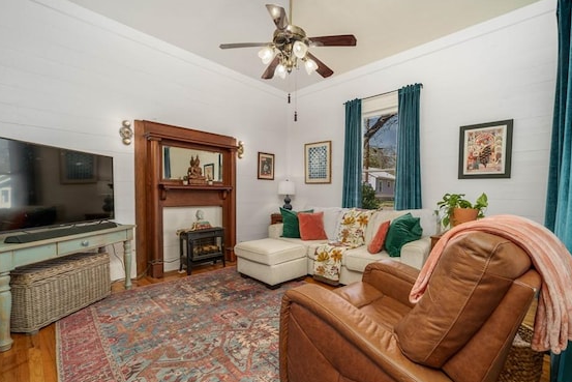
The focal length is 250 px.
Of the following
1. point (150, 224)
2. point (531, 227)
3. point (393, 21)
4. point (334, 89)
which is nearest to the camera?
point (531, 227)

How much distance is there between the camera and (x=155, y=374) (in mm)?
1574

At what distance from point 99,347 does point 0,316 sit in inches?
26.8

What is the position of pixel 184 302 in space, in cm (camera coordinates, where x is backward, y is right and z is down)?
(-253, -98, 110)

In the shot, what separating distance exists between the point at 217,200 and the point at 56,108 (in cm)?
207

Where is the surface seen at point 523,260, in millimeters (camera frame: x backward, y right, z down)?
(-705, 704, 205)

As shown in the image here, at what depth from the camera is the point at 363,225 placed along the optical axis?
3.21 meters

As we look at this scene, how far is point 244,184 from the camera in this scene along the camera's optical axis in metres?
4.38

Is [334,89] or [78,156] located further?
[334,89]

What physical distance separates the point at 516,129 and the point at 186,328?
3.69 m

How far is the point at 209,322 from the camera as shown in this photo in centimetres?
216

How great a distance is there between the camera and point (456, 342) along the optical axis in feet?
2.49

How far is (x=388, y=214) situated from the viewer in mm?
3118

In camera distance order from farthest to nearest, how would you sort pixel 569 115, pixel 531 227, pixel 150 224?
1. pixel 150 224
2. pixel 569 115
3. pixel 531 227

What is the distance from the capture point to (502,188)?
2617 millimetres

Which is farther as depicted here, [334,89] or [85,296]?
[334,89]

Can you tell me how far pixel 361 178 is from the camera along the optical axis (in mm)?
3868

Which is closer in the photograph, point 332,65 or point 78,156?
point 78,156

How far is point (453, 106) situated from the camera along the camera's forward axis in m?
3.00

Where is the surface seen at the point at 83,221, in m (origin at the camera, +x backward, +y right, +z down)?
(-2.60, -1.97, 0.30)

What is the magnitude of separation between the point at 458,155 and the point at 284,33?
7.92 feet

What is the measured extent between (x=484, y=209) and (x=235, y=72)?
396cm

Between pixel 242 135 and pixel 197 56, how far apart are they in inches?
49.7
